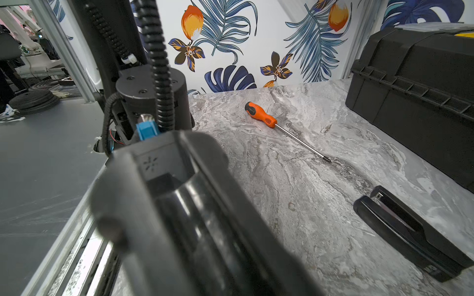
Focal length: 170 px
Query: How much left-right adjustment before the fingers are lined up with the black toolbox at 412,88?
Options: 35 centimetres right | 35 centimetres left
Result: 35 centimetres right
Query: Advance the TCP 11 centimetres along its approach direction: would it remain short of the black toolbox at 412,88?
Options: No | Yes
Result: Yes
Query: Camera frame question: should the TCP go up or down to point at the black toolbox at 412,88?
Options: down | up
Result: up
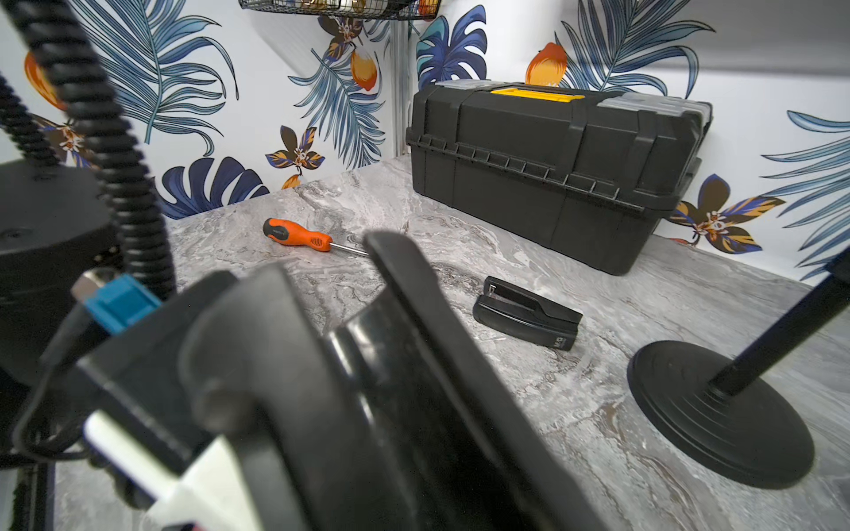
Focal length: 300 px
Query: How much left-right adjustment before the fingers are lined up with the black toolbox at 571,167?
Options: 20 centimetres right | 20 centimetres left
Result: 20 centimetres right
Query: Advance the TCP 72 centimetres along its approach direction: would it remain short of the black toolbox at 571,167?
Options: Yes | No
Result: No
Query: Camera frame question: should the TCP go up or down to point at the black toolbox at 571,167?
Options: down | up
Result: up
